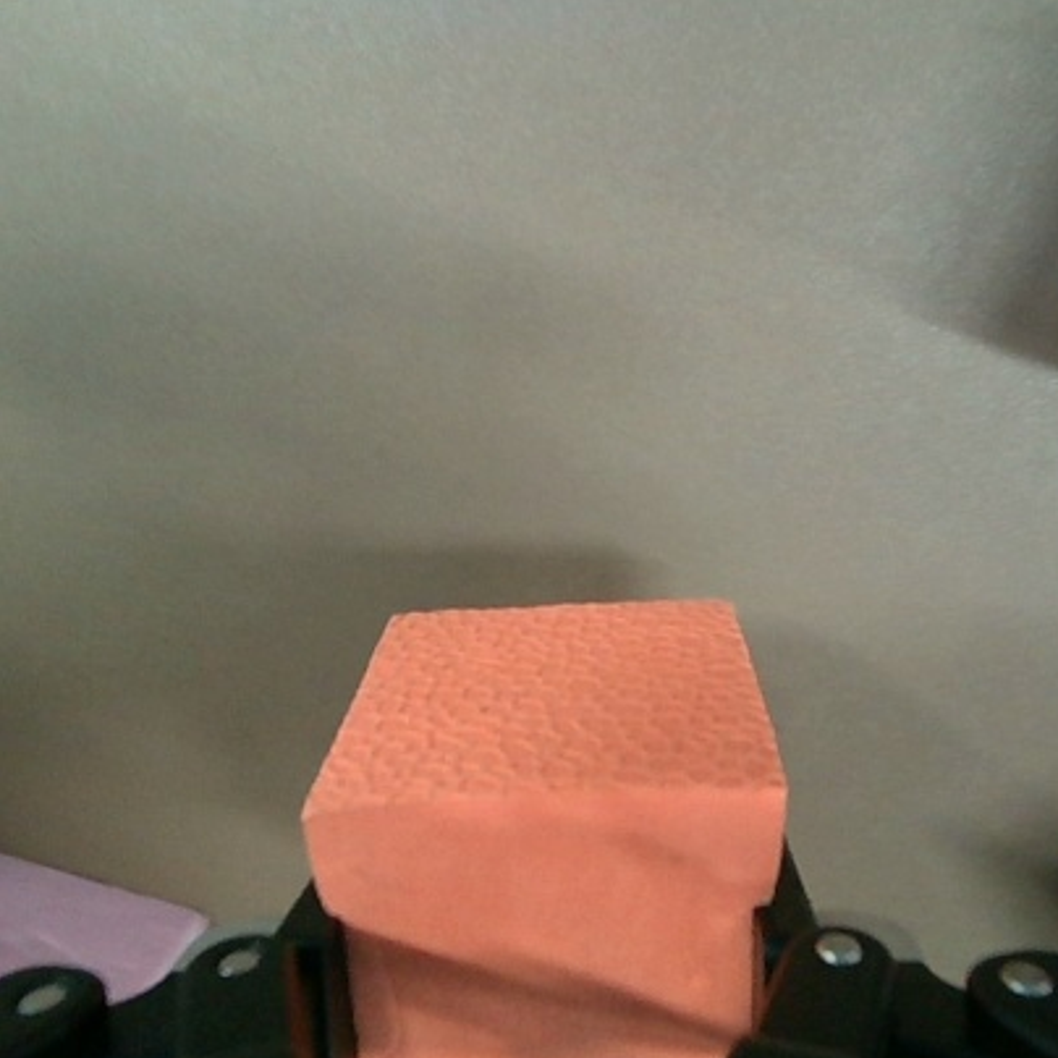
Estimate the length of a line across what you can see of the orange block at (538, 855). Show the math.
Real size ≈ 5.7 cm
Endpoints: (310, 855), (779, 855)
Size in the image = 779 - 310 = 469 px
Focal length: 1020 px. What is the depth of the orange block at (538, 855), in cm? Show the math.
Depth = focal length · real size / size in the image = 1020 · 5.7 / 469 = 12.4 cm
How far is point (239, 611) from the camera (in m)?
0.215
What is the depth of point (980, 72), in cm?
18.7
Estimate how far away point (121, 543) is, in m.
0.214
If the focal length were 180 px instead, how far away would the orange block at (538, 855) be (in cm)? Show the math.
Depth = focal length · real size / size in the image = 180 · 5.7 / 469 = 2.2 cm
